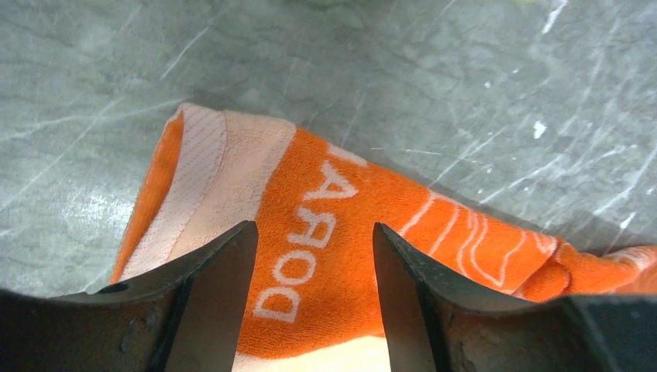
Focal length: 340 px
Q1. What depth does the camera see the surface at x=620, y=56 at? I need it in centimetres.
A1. Close to 24.2 cm.

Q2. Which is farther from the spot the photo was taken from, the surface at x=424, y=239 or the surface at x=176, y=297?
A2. That's the surface at x=424, y=239.

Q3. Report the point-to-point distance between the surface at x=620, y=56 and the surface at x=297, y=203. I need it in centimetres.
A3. That's roughly 26.0 cm.

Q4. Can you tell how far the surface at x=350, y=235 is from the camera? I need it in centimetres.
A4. The camera is 20.4 cm from the surface at x=350, y=235.

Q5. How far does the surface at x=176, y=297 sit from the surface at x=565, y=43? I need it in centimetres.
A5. Around 27.2 cm, point to point.

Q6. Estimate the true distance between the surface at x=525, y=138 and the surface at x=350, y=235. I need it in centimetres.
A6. I'd say 14.7 cm.

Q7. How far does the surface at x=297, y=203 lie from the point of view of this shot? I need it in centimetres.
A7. Close to 18.4 cm.

